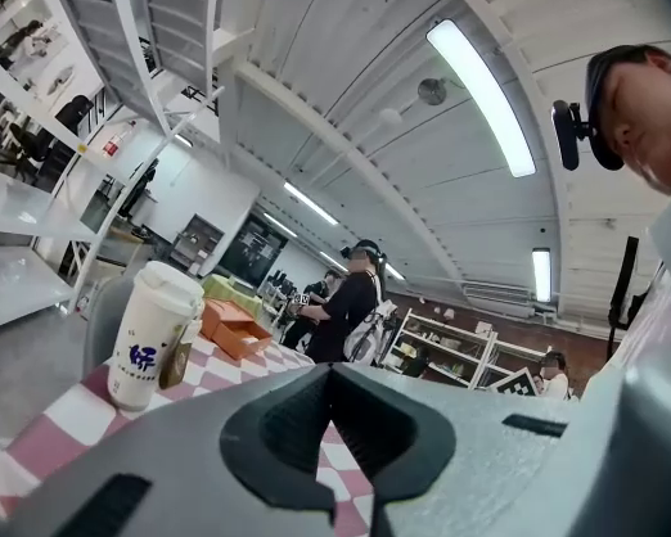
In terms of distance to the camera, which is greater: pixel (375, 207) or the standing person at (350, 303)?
pixel (375, 207)

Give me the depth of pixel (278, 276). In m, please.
about 4.75 m

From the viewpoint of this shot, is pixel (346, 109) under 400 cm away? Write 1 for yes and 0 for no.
1

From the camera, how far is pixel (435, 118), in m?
about 1.45 m

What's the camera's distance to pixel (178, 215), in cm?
about 354 cm

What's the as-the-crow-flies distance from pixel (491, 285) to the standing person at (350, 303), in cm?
about 362 cm

